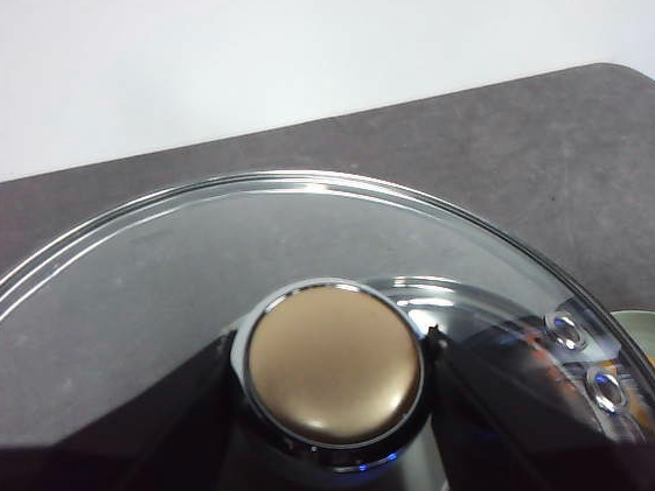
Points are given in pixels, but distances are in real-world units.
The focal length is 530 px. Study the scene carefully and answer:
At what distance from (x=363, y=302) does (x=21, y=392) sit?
10.2 centimetres

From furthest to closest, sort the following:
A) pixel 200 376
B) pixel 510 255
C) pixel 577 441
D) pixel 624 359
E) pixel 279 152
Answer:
pixel 279 152, pixel 510 255, pixel 624 359, pixel 200 376, pixel 577 441

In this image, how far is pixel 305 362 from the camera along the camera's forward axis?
107 mm

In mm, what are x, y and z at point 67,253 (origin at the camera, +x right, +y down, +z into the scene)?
(-85, 3, 174)

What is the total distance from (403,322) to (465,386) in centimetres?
2.2

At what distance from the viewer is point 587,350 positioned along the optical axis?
0.543 ft

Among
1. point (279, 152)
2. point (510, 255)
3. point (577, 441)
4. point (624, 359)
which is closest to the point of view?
point (577, 441)

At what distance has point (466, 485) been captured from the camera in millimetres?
98

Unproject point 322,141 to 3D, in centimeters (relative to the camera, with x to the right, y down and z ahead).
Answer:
(-0.7, -15.4, 78.1)

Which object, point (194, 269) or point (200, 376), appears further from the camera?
point (194, 269)

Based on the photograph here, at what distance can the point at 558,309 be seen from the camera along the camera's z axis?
0.175m

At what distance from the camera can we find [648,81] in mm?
925

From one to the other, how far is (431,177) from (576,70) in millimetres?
454

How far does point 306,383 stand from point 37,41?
2.112 feet

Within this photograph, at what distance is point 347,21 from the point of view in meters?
0.730

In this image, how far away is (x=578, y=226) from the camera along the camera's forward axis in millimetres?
638

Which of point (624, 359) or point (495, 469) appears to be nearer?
point (495, 469)

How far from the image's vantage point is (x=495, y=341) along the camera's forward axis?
166mm

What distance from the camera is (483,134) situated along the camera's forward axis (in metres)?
0.794

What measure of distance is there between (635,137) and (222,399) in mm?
852

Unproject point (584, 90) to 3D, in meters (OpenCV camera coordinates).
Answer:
(0.436, -0.264, 0.898)

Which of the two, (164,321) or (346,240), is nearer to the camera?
(164,321)

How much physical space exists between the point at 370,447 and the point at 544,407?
0.031m
